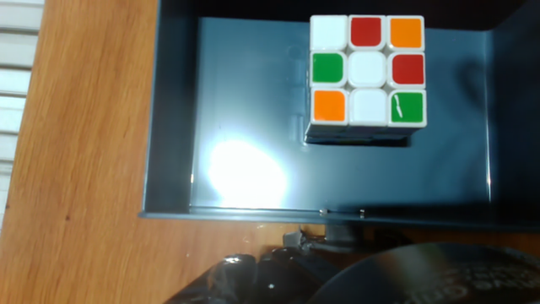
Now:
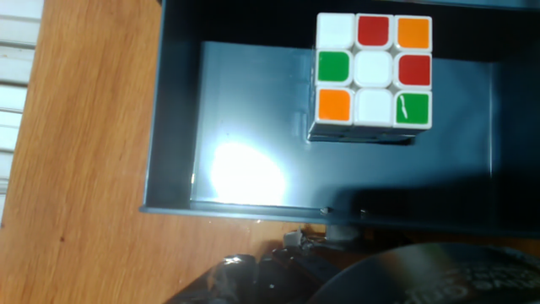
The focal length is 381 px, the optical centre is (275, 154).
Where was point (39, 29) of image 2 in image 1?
[42, 13]
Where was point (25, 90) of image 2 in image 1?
[29, 73]
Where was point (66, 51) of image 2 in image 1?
[69, 33]
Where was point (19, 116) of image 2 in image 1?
[23, 99]
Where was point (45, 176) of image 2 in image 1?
[50, 156]
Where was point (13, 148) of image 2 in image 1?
[17, 129]
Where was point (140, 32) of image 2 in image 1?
[141, 12]
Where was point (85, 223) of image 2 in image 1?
[91, 200]
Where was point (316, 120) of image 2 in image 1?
moved
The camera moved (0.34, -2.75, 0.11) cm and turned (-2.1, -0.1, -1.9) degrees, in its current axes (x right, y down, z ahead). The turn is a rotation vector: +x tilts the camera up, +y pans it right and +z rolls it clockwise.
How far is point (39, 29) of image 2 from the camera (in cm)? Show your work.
Same point in image 1: (42, 13)
Lens distortion: small
Corrected for the turn = (42, 13) rotated by (2.1, 0.1, 1.9) degrees = (45, -11)
Shift in y = -11 − 29 = -40 px
Pixels from centre = -11 − 154 = -165 px
Depth = (focal length × move down − pixels from centre × move ahead) ÷ shift = (381 × (-2.75) − (-165) × 0.11) ÷ (-40) = (-1047.75 − (-18.15)) ÷ (-40) = -1029.6 ÷ (-40) = 25.7 cm
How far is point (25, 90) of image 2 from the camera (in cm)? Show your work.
Same point in image 1: (29, 73)
Lens distortion: small
Corrected for the turn = (29, 73) rotated by (2.1, 0.1, 1.9) degrees = (31, 50)
Shift in y = 50 − 90 = -40 px
Pixels from centre = 50 − 154 = -104 px
Depth = (focal length × move down − pixels from centre × move ahead) ÷ shift = (381 × (-2.75) − (-104) × 0.11) ÷ (-40) = (-1047.75 − (-11.44)) ÷ (-40) = -1036.31 ÷ (-40) = 25.9 cm
